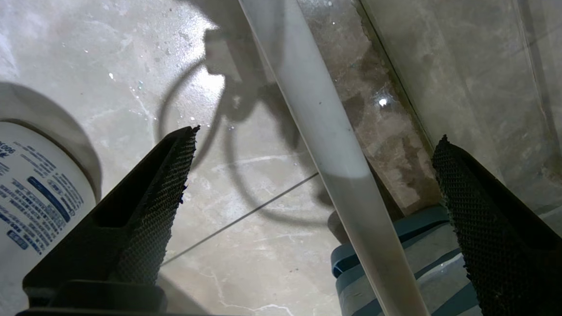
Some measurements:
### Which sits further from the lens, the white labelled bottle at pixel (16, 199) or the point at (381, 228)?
the white labelled bottle at pixel (16, 199)

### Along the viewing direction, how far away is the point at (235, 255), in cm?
29.9 centimetres

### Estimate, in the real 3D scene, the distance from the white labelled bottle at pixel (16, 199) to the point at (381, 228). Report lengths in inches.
8.2 inches

